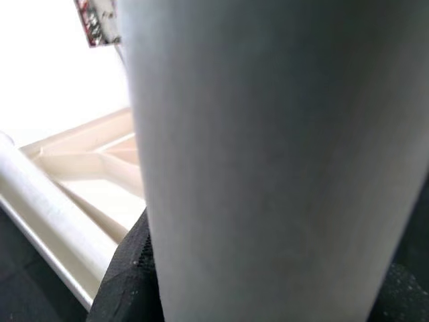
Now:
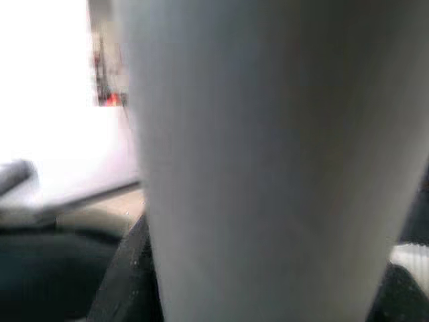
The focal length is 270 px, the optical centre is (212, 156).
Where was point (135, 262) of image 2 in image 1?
on the gripper
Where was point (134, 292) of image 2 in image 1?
on the gripper
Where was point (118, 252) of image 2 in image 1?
on the gripper
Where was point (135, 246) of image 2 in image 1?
on the gripper
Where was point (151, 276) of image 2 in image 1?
on the gripper
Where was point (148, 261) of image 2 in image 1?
on the gripper
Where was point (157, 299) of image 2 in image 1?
on the gripper
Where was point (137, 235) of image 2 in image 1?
on the gripper
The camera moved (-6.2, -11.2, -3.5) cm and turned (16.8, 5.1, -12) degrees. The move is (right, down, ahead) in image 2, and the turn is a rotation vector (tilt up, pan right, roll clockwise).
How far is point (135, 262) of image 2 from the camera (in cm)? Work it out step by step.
In image 1: it moves with the camera, so can't triangulate
Estimated depth ≈ 6.2 cm
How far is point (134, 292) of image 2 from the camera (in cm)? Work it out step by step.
In image 1: it moves with the camera, so can't triangulate
Estimated depth ≈ 5.9 cm
